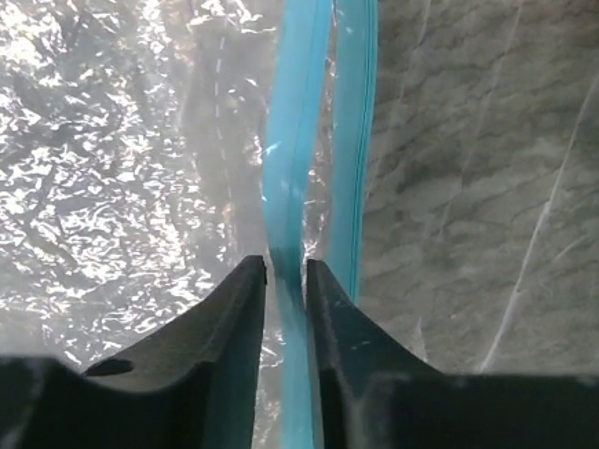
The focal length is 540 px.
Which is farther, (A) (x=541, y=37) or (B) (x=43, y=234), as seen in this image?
(B) (x=43, y=234)

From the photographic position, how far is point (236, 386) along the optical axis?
9.6cm

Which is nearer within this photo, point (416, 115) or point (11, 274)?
point (416, 115)

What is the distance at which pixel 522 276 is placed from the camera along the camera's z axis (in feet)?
0.784

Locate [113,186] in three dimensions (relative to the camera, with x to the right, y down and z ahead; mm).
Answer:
(-78, -16, 226)

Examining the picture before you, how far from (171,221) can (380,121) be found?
97mm

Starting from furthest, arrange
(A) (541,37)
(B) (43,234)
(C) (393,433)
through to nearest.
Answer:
(B) (43,234), (A) (541,37), (C) (393,433)

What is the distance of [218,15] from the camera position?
203 mm

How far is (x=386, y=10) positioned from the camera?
0.202 m

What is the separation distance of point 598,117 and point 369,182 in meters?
0.097

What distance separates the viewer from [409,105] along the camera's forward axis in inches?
8.44

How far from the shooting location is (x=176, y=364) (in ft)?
0.255

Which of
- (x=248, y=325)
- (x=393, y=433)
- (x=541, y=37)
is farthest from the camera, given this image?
(x=541, y=37)

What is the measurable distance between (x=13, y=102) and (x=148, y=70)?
0.186ft

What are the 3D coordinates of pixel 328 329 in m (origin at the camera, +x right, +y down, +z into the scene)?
(0.005, 0.018, 0.095)

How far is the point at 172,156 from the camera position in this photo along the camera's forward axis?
0.222 metres

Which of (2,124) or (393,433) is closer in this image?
(393,433)

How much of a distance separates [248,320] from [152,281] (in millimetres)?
140

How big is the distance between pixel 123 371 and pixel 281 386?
0.186m

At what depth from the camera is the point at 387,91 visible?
21.3 cm

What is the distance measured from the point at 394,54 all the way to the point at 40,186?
0.156 meters

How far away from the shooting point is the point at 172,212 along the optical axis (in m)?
0.230

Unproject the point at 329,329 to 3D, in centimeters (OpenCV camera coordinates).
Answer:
(0.5, 1.8, 9.4)
